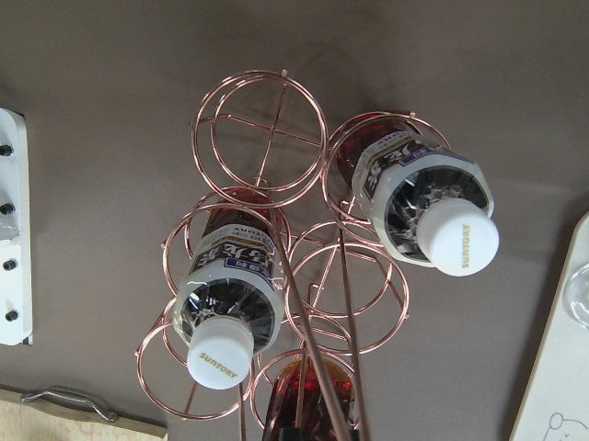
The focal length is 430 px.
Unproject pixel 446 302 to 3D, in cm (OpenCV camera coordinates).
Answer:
(14.6, 7.7, 41.1)

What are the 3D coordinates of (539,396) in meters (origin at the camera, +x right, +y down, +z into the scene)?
(0.241, 0.171, 0.419)

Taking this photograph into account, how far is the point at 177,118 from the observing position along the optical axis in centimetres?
40.2

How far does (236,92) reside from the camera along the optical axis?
38.8 cm

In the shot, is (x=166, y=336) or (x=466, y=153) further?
(x=166, y=336)

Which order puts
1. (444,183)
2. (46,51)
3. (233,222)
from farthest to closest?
(46,51), (233,222), (444,183)

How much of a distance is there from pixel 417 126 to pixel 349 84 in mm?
70

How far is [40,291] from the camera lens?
470mm

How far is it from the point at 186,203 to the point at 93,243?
0.371ft

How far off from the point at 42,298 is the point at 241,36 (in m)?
0.352

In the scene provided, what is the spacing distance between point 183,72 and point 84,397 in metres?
0.382

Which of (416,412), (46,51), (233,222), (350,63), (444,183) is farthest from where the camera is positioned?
(416,412)

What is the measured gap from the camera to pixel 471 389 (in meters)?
0.429

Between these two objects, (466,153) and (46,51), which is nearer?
(466,153)

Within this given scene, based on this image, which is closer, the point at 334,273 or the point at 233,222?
the point at 233,222

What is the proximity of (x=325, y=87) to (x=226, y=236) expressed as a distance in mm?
175

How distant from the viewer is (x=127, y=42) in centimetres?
39.1

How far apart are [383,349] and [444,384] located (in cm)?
7.2

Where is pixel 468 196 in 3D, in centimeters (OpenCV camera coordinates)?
(8.7, -1.4, 21.5)

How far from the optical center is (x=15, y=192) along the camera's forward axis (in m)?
0.431

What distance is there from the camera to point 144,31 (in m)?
0.387

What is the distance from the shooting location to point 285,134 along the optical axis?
0.392 m

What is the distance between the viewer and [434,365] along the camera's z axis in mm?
428
